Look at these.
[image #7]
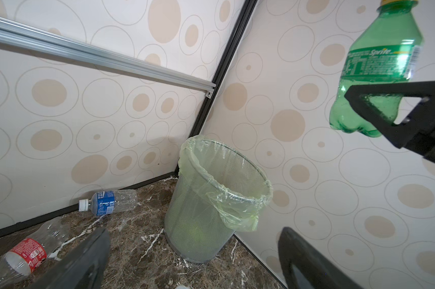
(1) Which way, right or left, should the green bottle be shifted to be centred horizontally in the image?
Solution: left
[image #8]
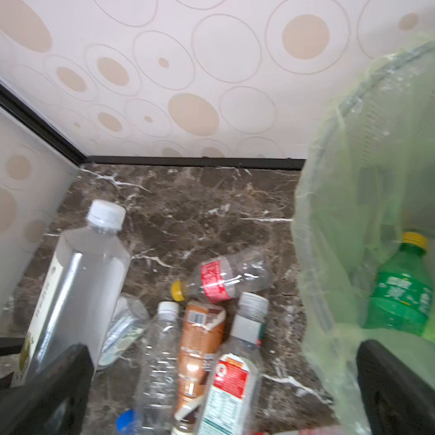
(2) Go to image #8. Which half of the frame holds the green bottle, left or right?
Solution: right
